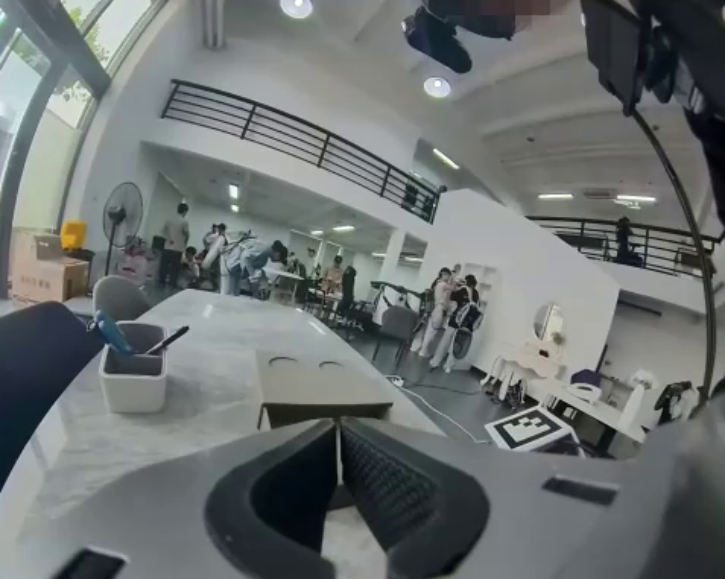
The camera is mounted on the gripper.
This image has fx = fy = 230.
Operator: What's the spatial distance between the point at (278, 158) and the box near (316, 386) (meters)? Answer in JSON.
Robot: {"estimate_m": 4.21}
